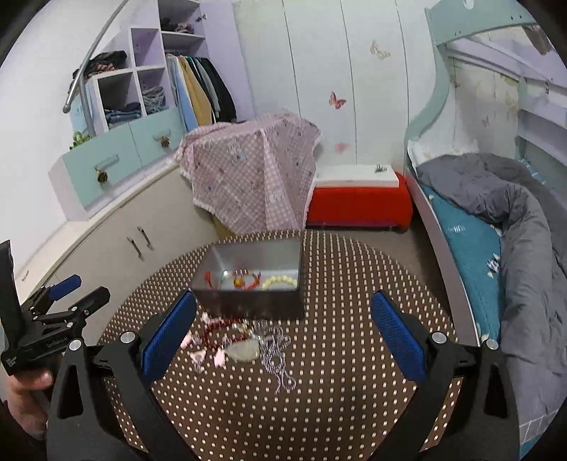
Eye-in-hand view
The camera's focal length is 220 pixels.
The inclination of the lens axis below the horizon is 36°.
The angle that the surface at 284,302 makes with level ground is 89°.
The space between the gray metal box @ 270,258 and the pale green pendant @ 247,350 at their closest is 3.2cm.
